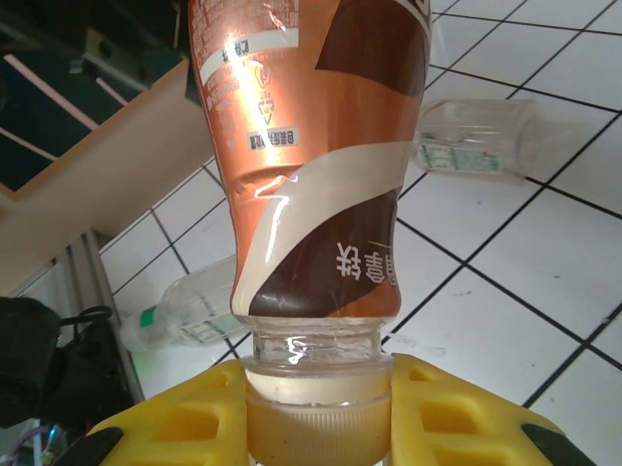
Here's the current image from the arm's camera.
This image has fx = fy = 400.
Question: Need the closer of pixel (560, 140) and pixel (334, 309) to the camera.
Answer: It's pixel (334, 309).

Question: What distance separates pixel (230, 114) from the camera in centimeters?
Answer: It's roughly 8.1 cm from the lens.

Question: What's the as-the-crow-flies distance from pixel (314, 360) to pixel (265, 379) in centimeters?
Answer: About 1.0 cm, straight-line.

Question: From this vantage point, how far off is pixel (336, 389) in centimeters?
Answer: It's 6.9 cm away.

Question: Report the depth value at pixel (353, 350). Use centimeters.
Answer: I'd estimate 7.8 cm.

